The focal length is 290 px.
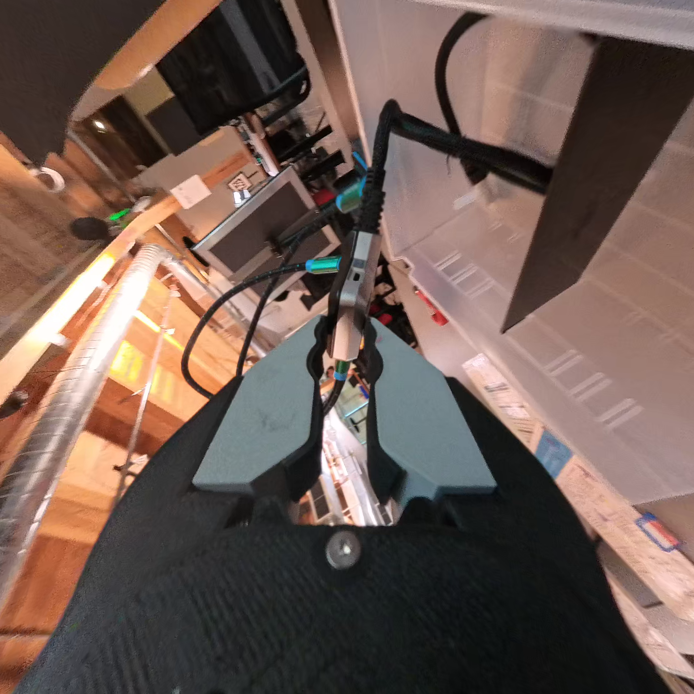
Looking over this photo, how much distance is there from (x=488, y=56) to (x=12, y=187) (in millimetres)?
5726

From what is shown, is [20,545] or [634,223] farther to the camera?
[20,545]

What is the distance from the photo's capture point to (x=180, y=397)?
4.199 m

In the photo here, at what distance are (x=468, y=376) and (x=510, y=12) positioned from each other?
65.7cm

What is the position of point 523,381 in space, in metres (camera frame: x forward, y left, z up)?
(0.231, -0.140, -0.027)

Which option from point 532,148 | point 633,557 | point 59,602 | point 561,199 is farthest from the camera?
point 59,602

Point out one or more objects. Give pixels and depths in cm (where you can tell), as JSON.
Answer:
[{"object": "green-and-blue plug", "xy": [324, 264], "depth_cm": 16.5}, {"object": "clear bin", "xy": [521, 369]}, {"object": "thick black braided cable", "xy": [424, 131]}, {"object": "silver HDMI switch", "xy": [356, 285], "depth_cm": 13.5}]

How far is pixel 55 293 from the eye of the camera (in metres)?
2.738

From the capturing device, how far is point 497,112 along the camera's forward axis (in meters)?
0.225

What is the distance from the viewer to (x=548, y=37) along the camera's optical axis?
169 millimetres

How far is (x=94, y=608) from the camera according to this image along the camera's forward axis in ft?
0.150

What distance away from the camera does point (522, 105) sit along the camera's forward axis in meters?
0.205

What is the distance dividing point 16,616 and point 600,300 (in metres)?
3.003

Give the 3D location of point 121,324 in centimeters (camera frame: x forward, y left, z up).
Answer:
(271.3, 210.3, 21.4)

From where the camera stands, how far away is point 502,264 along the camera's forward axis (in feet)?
0.888

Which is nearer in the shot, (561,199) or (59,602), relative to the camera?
(561,199)

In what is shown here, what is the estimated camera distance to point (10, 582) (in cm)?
119.1

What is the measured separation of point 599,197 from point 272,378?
0.195m
